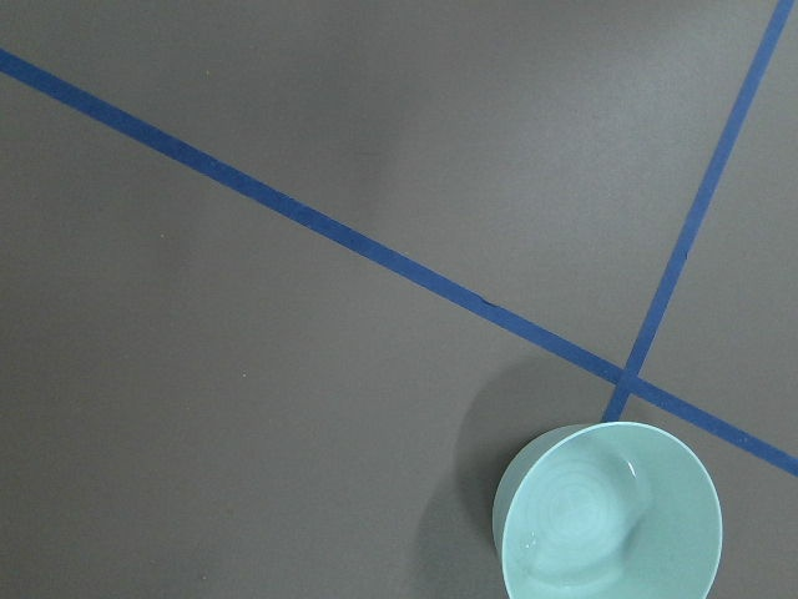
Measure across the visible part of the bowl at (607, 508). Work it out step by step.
True size ≈ 11.6 cm
Opposite edges: (494, 510), (720, 510)
Size in the image = 720 − 494 = 226 px
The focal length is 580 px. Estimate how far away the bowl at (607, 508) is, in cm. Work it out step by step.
Distance from the camera = focal length × true size ÷ size in the image = 580 × 11.6 ÷ 226 = 29.8 cm
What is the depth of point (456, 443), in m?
0.314
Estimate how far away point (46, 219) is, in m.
0.280
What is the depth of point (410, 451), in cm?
31.0
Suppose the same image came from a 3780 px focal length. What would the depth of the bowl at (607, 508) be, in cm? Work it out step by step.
Distance from the camera = focal length × true size ÷ size in the image = 3780 × 11.6 ÷ 226 = 194.0 cm
